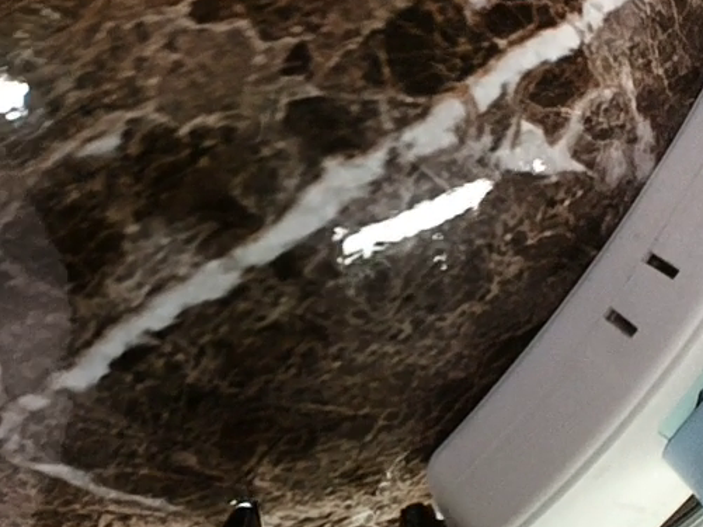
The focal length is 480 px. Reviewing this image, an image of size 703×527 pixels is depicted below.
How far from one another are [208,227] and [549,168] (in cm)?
5.8

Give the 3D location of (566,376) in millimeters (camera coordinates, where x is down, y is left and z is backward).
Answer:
(21, -40, -83)

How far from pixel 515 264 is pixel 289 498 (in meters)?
0.07

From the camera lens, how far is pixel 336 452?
0.10 metres

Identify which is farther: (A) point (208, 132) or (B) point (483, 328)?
(B) point (483, 328)

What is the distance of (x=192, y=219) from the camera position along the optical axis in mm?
66

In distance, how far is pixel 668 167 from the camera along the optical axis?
0.271 ft

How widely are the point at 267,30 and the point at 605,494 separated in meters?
0.10

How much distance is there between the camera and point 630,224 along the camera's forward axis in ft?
0.28

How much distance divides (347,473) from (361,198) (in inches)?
2.43

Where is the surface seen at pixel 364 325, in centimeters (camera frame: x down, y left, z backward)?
(1.1, -0.2, -8.3)

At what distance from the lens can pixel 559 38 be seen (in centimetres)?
6.9

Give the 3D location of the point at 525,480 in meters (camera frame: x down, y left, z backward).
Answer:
(0.039, -0.032, -0.079)

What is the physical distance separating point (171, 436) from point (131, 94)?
0.06m

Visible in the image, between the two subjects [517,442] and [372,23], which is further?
[517,442]

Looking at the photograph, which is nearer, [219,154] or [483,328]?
[219,154]

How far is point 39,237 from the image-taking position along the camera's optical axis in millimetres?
60

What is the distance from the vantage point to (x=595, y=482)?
0.247ft

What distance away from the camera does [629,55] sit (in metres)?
0.07

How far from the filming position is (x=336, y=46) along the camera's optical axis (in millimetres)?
61

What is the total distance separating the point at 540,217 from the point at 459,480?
0.05m
